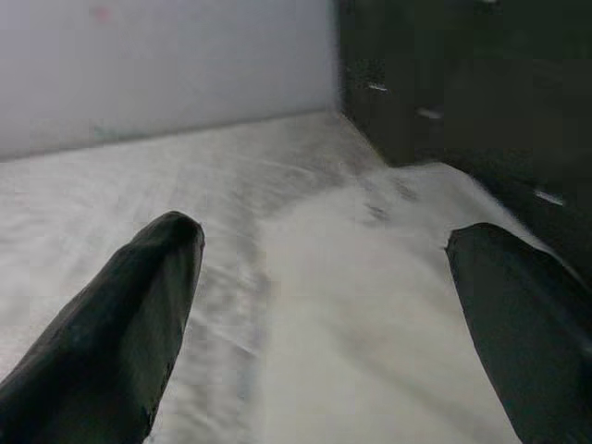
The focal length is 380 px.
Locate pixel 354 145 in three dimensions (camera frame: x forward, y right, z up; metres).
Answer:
(1.035, 0.162, 0.198)

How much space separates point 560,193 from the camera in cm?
38.2

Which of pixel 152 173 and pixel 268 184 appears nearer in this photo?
pixel 268 184

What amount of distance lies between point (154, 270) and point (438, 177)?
1.651 ft

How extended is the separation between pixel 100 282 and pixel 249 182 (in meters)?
0.876

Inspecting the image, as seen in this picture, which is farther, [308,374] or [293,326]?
[293,326]

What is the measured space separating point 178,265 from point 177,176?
1000 mm

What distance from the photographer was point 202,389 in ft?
1.559

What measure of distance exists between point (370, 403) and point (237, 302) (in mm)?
359

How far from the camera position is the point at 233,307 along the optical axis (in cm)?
58.8

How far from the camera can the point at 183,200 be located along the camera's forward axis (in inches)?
35.46

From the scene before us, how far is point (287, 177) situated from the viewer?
3.067 feet

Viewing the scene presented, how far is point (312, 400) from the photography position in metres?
0.297

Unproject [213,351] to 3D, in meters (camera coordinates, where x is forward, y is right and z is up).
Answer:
(0.523, -0.113, -0.184)

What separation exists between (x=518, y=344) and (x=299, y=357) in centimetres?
28.0

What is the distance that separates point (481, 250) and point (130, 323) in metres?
0.075

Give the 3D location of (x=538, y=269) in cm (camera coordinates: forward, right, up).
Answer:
(7.3, 4.7, -1.0)

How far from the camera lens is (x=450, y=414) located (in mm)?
240

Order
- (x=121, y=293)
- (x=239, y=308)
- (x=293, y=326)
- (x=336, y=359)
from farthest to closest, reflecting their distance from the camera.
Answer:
(x=239, y=308) > (x=293, y=326) > (x=336, y=359) > (x=121, y=293)

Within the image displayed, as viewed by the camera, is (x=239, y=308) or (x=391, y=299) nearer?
(x=391, y=299)

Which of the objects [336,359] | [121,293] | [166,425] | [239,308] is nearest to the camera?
[121,293]

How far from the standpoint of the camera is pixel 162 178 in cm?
102.5

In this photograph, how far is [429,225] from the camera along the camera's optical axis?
400 mm
